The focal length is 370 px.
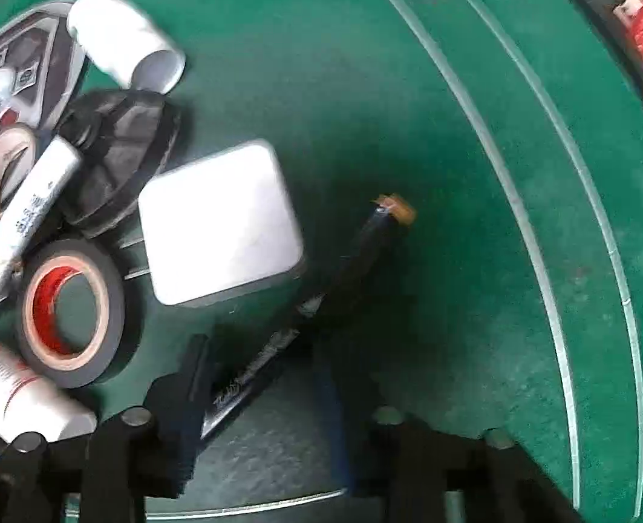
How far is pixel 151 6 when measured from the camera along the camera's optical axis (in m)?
0.174

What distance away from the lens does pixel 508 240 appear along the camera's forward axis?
13.9 cm

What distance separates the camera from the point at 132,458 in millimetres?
61

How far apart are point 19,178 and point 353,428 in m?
0.203

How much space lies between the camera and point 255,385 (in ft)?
0.395

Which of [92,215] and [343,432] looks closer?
[343,432]

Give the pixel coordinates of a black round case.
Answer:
[123, 160]

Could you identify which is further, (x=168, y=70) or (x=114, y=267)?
(x=168, y=70)

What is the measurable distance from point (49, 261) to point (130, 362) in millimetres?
59

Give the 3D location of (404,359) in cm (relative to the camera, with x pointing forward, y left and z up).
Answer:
(13.4, -3.1, -3.6)

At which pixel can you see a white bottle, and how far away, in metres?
(123, 39), 0.135 metres

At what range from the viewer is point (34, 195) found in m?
0.115

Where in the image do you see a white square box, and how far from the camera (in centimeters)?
(221,227), 12.7 centimeters

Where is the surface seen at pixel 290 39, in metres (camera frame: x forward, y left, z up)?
(0.165, 0.012, 0.112)

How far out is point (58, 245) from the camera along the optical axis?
5.28 inches

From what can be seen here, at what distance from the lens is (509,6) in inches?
5.95

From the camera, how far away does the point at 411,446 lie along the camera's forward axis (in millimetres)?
71

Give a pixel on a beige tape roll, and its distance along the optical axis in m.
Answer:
[2,177], 0.151 m

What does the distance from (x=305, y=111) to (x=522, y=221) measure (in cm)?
10.4

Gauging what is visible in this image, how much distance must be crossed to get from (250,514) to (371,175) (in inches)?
5.70

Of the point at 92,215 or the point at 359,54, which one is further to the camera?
the point at 359,54

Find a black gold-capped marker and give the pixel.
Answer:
(324, 294)

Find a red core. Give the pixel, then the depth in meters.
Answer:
(71, 312), 0.142 meters
